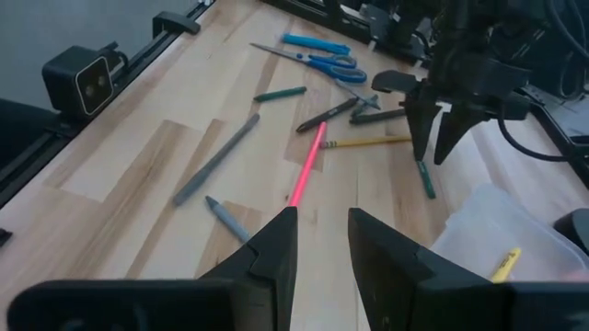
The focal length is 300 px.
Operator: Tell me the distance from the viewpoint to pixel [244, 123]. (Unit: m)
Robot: approximately 0.35 metres
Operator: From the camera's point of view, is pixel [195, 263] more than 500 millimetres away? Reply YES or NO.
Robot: NO
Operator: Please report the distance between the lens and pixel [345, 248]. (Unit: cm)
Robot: approximately 28 centimetres
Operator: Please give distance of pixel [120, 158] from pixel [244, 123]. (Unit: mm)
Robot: approximately 134 millimetres
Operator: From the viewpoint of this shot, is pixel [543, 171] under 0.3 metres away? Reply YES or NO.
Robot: NO
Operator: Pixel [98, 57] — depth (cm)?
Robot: approximately 26 centimetres
